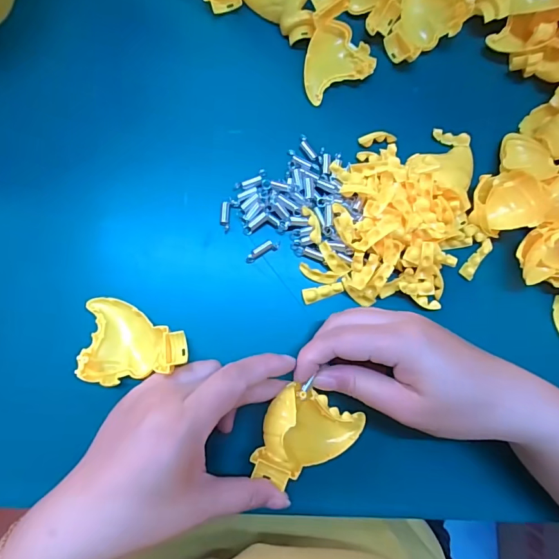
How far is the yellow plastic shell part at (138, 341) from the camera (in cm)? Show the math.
Endpoints: (77, 356), (188, 356)
Real size ≈ 7.5 cm
Size in pixels = 188 - 77 = 111 px
Focal length ≈ 410 px
Distance = focal length · real size / size in pixels = 410 · 7.5 / 111 = 27.7 cm
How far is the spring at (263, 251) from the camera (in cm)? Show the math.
Endpoints: (246, 260), (277, 244)
Real size ≈ 2.6 cm
Size in pixels = √((277 - 246)² + (260 - 244)²) = 35 px
Distance = focal length · real size / size in pixels = 410 · 2.6 / 35 = 30.5 cm
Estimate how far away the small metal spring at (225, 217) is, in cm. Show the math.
Endpoints: (228, 201), (225, 231)
Real size ≈ 2.2 cm
Size in pixels = √((228 - 225)² + (231 - 201)²) = 30 px
Distance = focal length · real size / size in pixels = 410 · 2.2 / 30 = 30.1 cm
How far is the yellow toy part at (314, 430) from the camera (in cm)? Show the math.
Endpoints: (326, 396), (280, 490)
Real size ≈ 6.9 cm
Size in pixels = √((326 - 280)² + (490 - 396)²) = 105 px
Distance = focal length · real size / size in pixels = 410 · 6.9 / 105 = 26.9 cm
